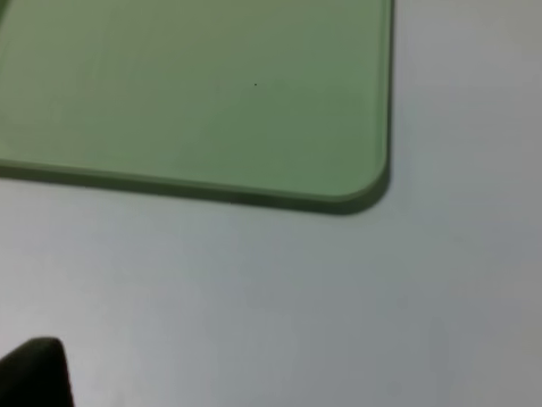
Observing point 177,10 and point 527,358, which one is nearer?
point 527,358

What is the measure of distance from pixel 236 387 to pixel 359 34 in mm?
242

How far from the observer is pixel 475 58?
0.443m

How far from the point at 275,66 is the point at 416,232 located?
14.1 centimetres

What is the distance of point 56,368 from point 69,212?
276 millimetres

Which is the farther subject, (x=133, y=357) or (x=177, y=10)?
(x=177, y=10)

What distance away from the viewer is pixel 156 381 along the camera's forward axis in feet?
1.101

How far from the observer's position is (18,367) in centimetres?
11.1

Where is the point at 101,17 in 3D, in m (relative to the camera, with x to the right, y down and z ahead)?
(-0.110, -0.121, 0.459)

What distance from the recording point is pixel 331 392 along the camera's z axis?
33.1cm

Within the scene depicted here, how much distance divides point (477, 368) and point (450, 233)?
7.6 centimetres

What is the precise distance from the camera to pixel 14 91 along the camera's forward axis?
0.429 meters

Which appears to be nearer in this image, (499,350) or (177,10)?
(499,350)

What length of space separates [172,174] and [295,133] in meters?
0.076

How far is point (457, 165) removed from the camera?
1.305 feet

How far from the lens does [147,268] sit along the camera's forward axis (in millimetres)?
369

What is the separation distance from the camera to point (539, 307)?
35.0 centimetres

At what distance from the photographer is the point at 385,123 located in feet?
1.345

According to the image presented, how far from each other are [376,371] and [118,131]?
0.203m

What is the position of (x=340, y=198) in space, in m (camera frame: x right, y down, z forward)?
(0.039, -0.003, 0.384)

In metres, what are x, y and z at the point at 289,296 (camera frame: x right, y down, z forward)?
(0.009, 0.048, 0.359)
